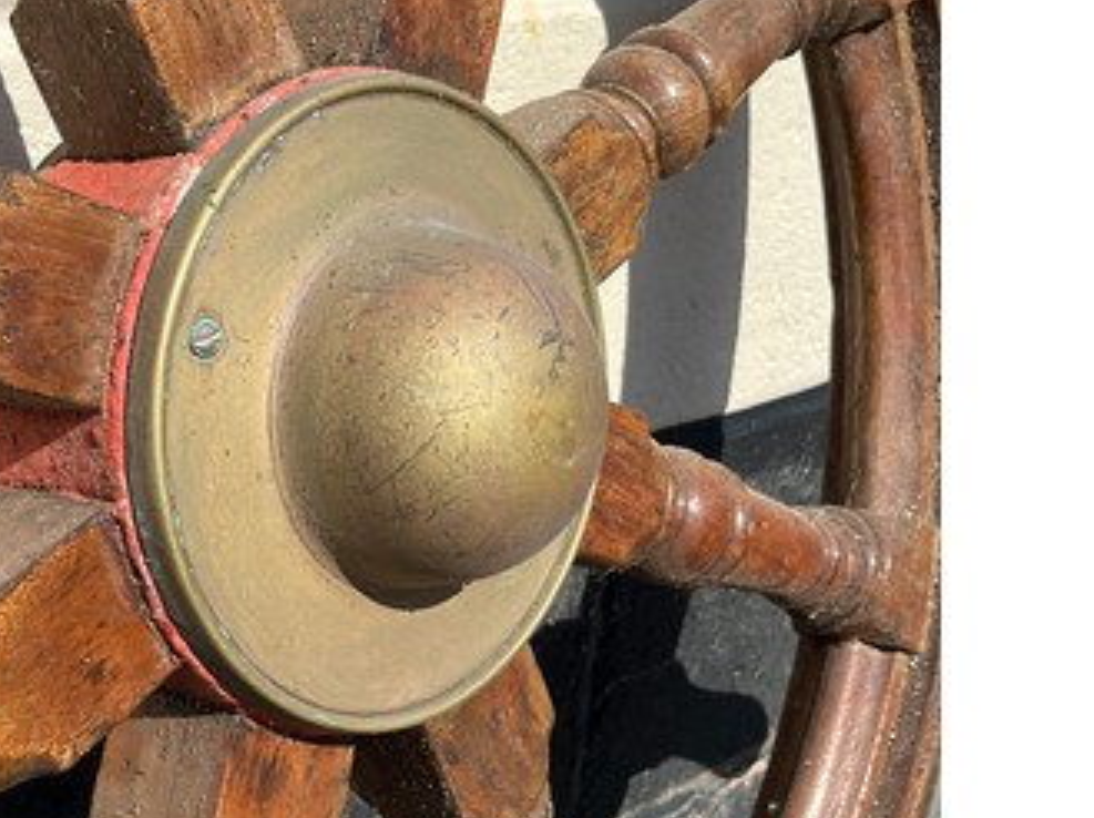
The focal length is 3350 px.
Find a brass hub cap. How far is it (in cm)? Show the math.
Location: (367, 400)
Edges: (340, 726), (394, 74)
Size in the image = √((394 - 340)² + (726 - 74)²) = 654 px
Physical size ≈ 19.5 cm
Distance = focal length · physical size / size in the image = 3350 · 19.5 / 654 = 99.9 cm
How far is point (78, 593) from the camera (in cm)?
98.3
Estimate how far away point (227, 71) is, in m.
1.011
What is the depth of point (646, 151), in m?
1.165
